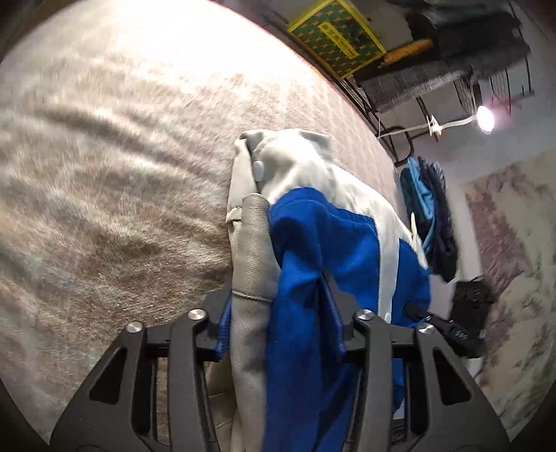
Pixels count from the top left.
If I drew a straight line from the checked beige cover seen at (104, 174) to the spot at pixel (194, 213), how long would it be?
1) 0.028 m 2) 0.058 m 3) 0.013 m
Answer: 2
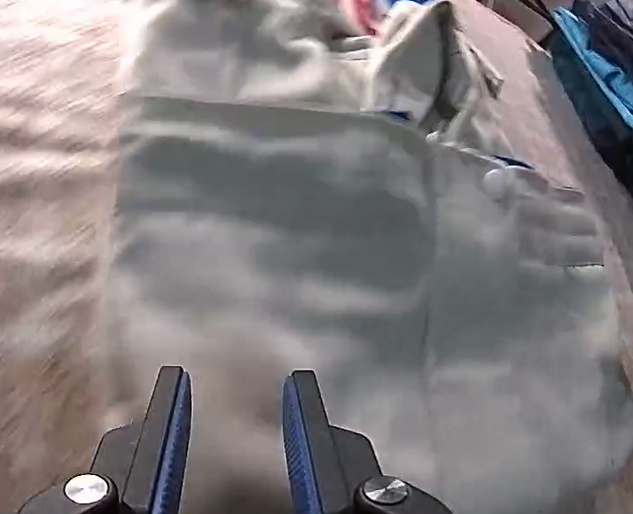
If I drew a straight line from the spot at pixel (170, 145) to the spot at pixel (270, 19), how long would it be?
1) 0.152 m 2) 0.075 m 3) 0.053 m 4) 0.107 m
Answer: 4
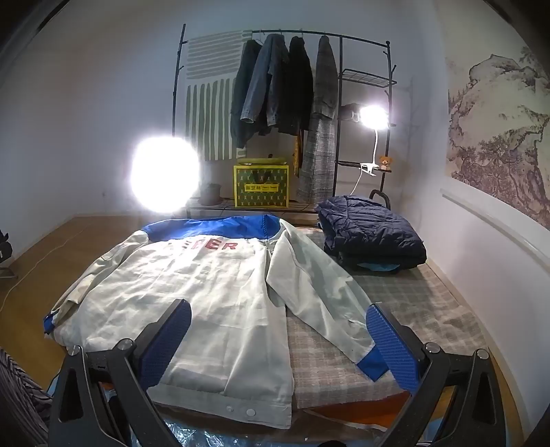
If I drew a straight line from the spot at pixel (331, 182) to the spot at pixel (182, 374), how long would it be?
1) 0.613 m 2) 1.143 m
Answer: 2
